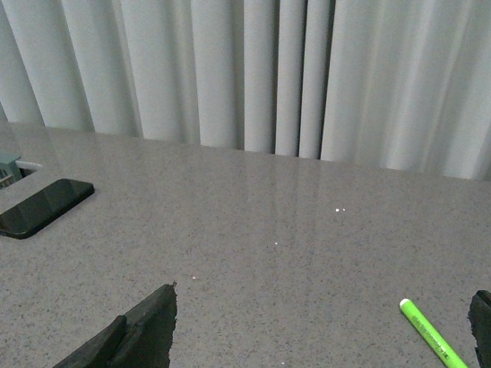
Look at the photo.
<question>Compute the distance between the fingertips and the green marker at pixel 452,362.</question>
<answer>0.301 m</answer>
